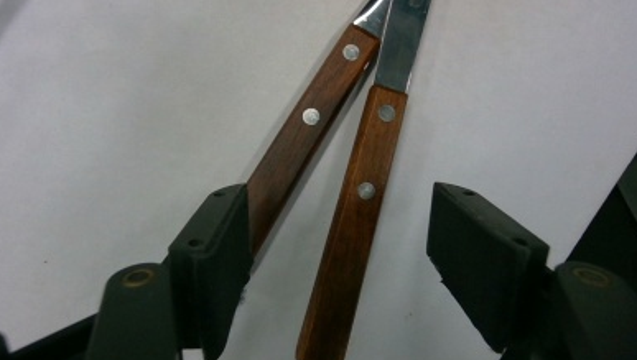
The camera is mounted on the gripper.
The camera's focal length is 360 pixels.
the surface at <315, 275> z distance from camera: 128 mm.
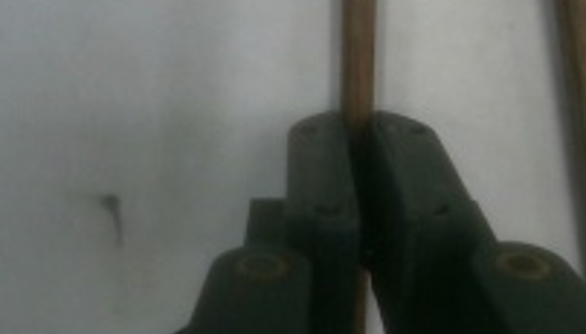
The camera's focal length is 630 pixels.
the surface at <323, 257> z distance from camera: 71 mm.
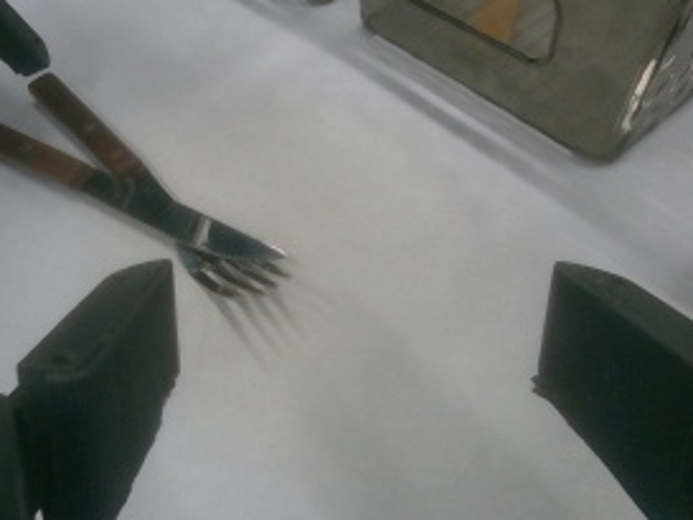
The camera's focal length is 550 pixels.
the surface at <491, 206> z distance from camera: 220 mm.
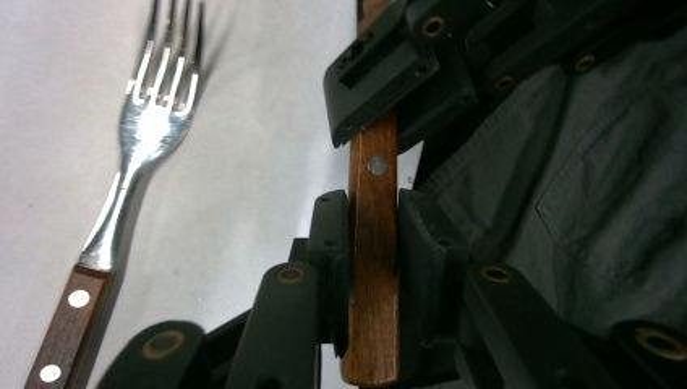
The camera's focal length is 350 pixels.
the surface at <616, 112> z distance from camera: 237 mm.
